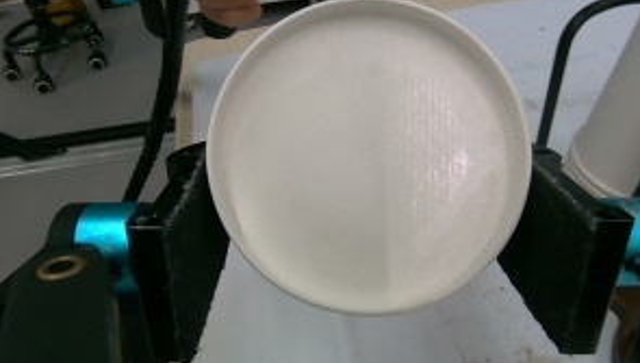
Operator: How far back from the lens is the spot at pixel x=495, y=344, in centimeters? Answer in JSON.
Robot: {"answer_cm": 24.4}
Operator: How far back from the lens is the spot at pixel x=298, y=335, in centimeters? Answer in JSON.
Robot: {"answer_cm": 26.1}
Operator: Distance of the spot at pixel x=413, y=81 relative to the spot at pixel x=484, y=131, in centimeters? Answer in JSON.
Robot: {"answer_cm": 1.7}
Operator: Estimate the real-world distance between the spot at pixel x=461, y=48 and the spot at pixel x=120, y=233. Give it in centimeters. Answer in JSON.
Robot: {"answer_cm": 7.2}
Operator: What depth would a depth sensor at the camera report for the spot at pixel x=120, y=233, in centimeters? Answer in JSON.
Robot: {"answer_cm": 7.9}
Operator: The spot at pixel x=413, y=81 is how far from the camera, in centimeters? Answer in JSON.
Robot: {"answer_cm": 9.4}
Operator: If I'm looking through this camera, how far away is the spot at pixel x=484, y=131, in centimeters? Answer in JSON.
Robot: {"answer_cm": 9.2}
